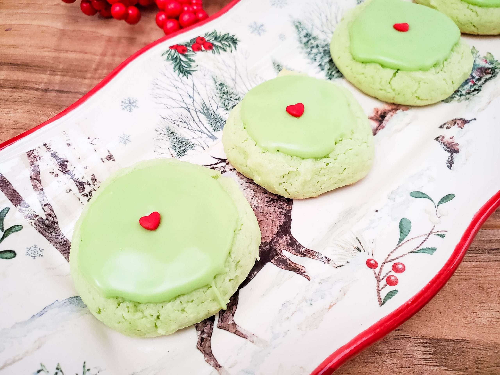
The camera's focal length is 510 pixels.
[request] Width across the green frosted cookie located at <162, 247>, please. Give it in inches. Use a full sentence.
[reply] The true width of the green frosted cookie located at <162, 247> is 2.6 in.
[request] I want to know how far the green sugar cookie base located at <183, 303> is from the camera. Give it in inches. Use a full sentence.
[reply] From the lens, the green sugar cookie base located at <183, 303> is about 6.8 in away.
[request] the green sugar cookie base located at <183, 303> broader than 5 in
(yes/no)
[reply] No.
